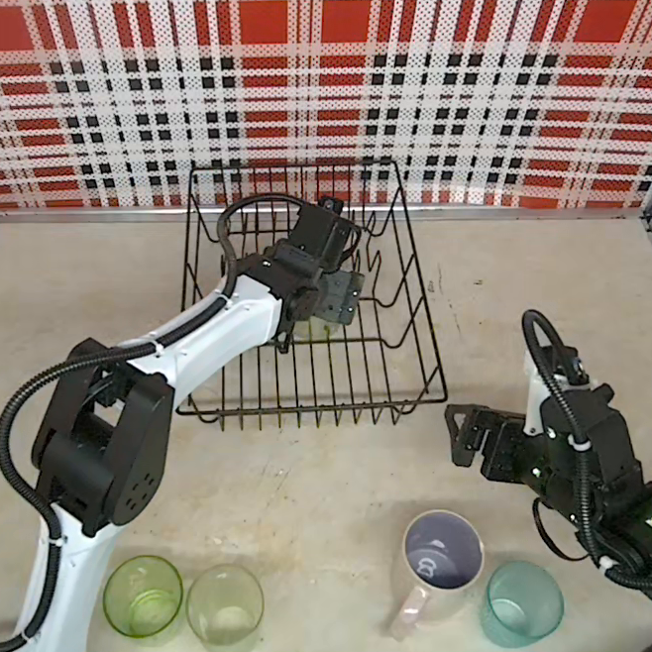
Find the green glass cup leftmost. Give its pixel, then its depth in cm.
(144, 591), 83.2 cm
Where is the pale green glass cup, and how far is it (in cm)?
(225, 592), 73.9 cm
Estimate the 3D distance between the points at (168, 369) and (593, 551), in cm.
37.2
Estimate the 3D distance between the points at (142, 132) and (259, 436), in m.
0.530
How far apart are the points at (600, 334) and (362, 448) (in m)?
0.418
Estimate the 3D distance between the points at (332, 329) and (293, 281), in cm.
32.8
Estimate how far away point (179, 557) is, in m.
0.871
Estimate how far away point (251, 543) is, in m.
0.882
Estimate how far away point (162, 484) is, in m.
0.609
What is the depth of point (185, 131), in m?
1.167
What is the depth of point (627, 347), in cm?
106.5
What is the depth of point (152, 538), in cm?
89.4
